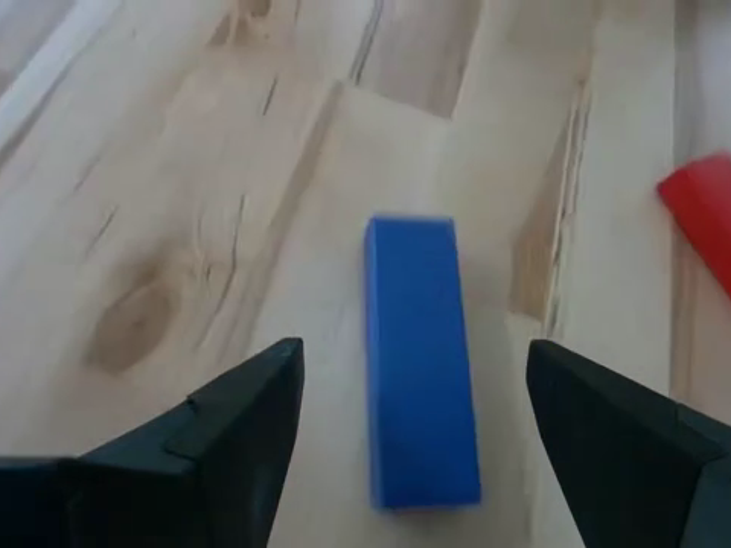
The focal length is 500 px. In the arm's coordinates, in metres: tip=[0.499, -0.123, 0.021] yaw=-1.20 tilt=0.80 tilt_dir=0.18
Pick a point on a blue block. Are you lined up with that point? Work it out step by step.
Blue block: pixel (425, 477)
Going straight down, the gripper lands at: (406, 382)
Gap right in the image ≈ 0.004 m
Gap up in the image ≈ -0.022 m
Image right, in the arm's axes = (cos(yaw), sin(yaw)) = (cos(-1.20), sin(-1.20)) = (0.362, -0.932)
Image up, in the arm's axes = (-sin(yaw), cos(yaw)) = (0.932, 0.362)
Move = gap right · image right + gap up · image up = 0.004 · (0.362, -0.932) + (-0.022) · (0.932, 0.362) = (-0.019, -0.012) m
New position = tip + move = (0.499, -0.123) + (-0.019, -0.012) = (0.480, -0.135) m
Length of the move = √((-0.019)² + (-0.012)²) = 0.022 m
Lined up (within 0.02 m)? 0.022 ≥ 0.02, so no
